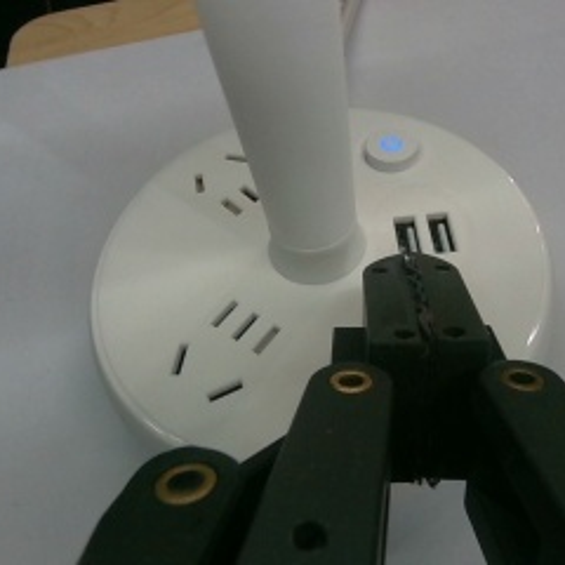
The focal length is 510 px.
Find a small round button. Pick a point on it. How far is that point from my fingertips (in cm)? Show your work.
Where the fingertips would meet: pixel (401, 316), depth ≈ 11.4 cm
Small round button: pixel (389, 147), depth ≈ 14.5 cm
Ahead = object depth − fingertip depth = 14.5 − 11.4 = 3.1 cm
Right of the fingertips ≈ -0.1 cm
Down from the fingertips ≈ -4.6 cm
Total distance = √(ahead² + right² + down²) = √(3.1² + (-0.1)² + (-4.6)²) = 5.5 cm
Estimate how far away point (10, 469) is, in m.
0.132
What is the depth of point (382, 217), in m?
0.133
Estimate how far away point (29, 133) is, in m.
0.213
